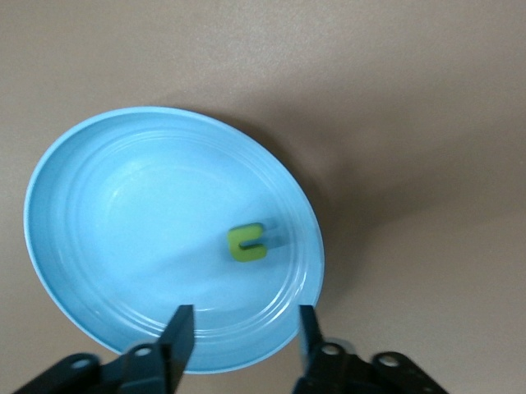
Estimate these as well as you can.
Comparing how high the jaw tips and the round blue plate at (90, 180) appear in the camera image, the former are lower.
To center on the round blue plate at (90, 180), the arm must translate left.
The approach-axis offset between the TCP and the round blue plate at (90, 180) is 55 millimetres.
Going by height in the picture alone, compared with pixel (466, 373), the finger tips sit higher.
